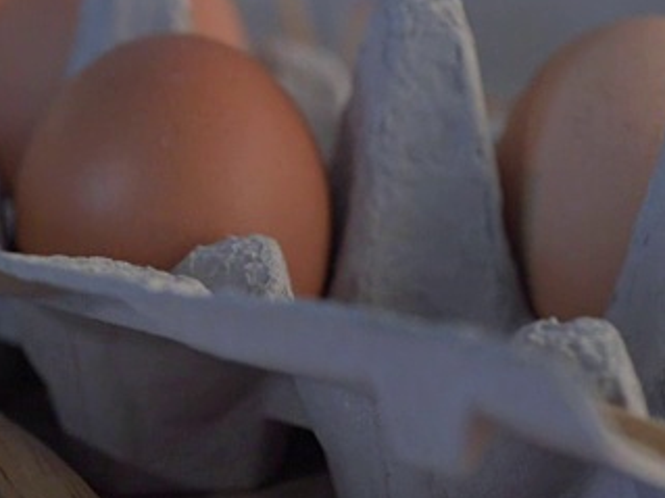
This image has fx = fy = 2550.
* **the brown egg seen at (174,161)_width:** 4.3 cm
